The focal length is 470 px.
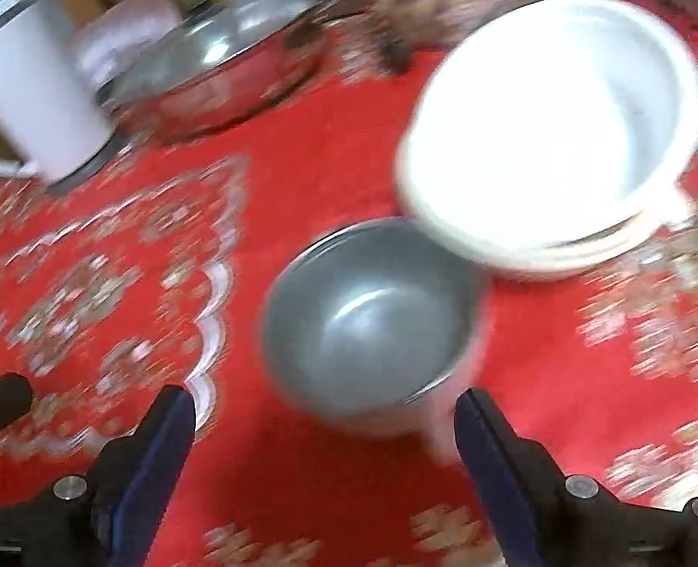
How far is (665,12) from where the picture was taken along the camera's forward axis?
35.1cm

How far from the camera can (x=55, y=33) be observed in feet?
1.442

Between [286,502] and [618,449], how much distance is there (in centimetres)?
15.3

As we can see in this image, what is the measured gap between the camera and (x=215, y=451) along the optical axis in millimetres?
235

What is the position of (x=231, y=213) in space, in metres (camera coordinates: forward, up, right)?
(0.360, 0.055, -0.092)

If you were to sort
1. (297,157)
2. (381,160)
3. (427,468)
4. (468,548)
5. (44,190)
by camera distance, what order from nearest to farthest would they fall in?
1. (468,548)
2. (427,468)
3. (381,160)
4. (297,157)
5. (44,190)

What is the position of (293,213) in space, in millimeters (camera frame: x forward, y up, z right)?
(334, 50, -39)

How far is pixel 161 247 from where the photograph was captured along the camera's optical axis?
36.8 cm

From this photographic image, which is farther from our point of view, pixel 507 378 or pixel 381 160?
pixel 381 160

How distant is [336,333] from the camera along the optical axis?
0.247 m

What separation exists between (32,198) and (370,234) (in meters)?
0.609

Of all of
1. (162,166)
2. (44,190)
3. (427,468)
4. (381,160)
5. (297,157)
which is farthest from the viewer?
(44,190)

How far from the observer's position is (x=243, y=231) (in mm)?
341

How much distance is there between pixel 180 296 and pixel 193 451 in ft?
0.400

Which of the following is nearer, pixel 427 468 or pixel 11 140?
pixel 427 468

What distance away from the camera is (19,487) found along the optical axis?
25.8 cm

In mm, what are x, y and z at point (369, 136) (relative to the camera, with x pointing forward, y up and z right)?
(364, 118, 17)

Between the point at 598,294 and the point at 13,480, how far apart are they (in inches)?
15.96

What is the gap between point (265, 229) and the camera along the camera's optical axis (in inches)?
13.15

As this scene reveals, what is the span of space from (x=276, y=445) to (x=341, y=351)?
2.32 inches

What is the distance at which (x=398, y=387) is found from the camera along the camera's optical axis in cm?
22.1

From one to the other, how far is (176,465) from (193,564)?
146 millimetres
